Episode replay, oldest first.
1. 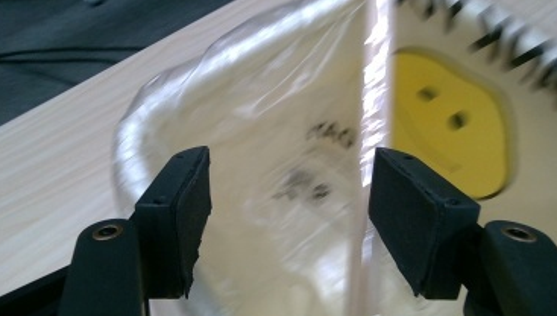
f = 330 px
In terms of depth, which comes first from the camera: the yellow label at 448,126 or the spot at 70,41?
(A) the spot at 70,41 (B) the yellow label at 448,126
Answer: (B)
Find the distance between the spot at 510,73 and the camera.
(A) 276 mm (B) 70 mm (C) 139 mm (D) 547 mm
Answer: (C)
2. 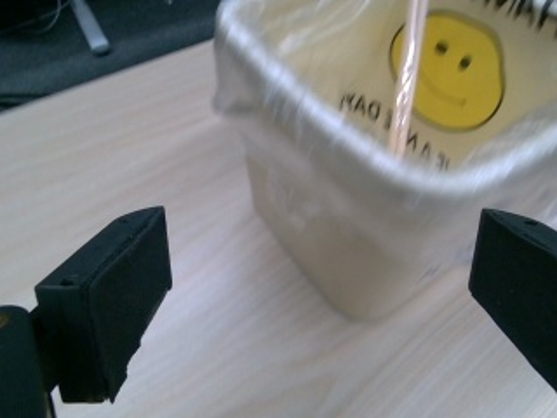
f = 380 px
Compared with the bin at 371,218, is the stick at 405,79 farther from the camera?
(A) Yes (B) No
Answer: (A)
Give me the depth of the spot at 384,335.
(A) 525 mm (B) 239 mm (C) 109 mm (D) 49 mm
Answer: (B)
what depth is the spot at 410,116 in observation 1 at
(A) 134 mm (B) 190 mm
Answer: (B)
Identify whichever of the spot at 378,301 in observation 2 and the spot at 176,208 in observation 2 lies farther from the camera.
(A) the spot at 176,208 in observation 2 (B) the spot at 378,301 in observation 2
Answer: (A)
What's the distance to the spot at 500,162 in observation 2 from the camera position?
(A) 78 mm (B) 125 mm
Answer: (B)
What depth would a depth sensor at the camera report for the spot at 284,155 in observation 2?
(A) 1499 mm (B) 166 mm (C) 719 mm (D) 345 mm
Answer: (B)
